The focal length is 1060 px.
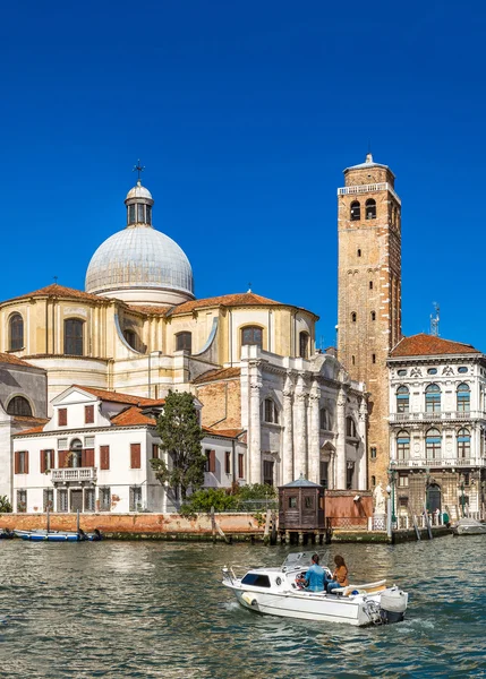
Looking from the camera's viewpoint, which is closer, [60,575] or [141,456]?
[60,575]

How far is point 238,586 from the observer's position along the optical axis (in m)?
23.0

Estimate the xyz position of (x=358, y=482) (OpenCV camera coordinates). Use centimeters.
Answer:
(699, 867, 6412)

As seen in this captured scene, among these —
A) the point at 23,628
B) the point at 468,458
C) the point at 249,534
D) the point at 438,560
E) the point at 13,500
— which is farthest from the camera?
the point at 468,458

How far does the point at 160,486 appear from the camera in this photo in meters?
46.6

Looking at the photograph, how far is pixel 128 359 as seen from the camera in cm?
5822

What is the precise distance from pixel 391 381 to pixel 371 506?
13.4 m

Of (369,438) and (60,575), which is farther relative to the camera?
(369,438)

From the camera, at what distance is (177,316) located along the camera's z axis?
62.4 m

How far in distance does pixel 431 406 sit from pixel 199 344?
567 inches

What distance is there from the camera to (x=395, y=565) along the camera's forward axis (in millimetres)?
32344

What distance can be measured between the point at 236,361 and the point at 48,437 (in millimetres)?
14423

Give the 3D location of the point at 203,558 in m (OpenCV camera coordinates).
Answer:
(-1.28, 7.06, 34.12)

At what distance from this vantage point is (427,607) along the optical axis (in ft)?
76.3

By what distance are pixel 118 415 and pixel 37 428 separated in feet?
14.7

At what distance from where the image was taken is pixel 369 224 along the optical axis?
66312mm

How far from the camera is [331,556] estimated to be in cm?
3416

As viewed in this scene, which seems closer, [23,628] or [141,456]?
[23,628]

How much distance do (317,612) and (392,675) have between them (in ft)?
14.4

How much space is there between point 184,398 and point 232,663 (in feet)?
96.6

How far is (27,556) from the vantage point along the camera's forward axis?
1401 inches

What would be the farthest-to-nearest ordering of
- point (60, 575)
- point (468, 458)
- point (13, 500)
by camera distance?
point (468, 458), point (13, 500), point (60, 575)

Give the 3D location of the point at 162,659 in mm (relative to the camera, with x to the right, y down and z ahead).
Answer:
(-1349, 5369, 17781)
